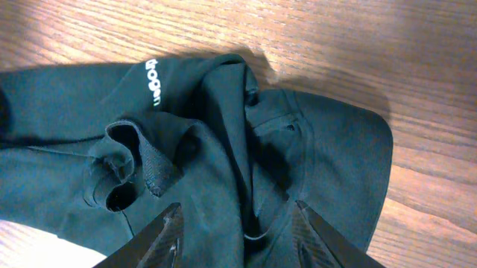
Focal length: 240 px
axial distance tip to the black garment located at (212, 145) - 7.9 cm
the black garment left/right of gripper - left
